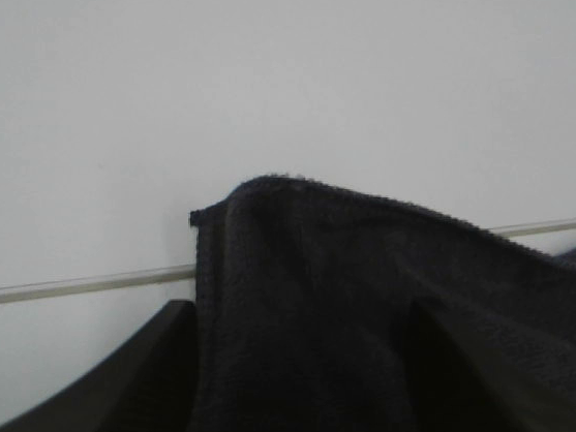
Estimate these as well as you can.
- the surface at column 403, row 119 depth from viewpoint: 23 cm
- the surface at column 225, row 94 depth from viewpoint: 23 cm
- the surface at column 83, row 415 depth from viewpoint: 7 cm
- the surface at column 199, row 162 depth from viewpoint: 20 cm
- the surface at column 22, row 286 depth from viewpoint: 17 cm
